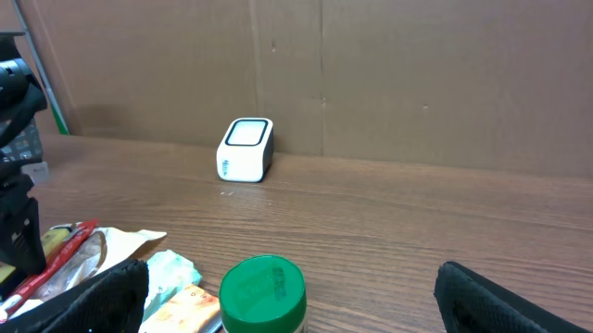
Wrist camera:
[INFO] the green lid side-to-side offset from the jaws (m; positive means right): -0.02
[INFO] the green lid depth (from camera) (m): 0.22
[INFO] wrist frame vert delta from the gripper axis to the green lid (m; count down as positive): 0.11
